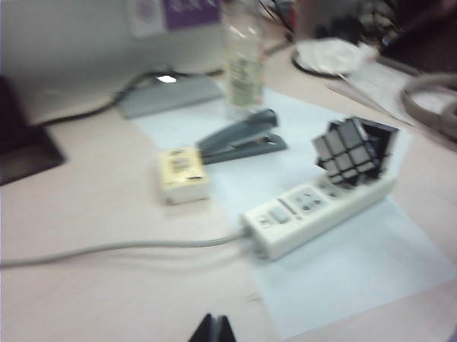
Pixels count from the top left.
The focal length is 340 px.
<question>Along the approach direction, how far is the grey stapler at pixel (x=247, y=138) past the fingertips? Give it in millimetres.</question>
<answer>About 390 mm.</answer>
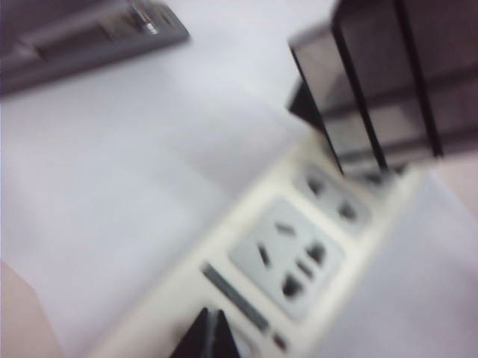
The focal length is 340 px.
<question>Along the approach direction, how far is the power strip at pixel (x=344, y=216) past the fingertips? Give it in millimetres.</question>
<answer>About 51 mm.</answer>
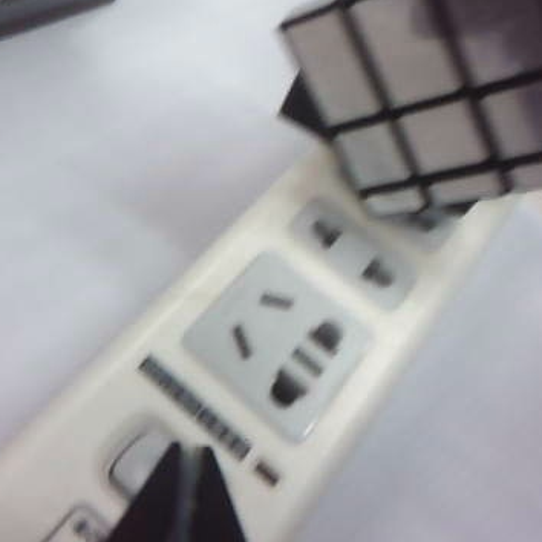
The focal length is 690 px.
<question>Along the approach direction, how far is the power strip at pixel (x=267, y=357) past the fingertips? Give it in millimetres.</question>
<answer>About 54 mm.</answer>
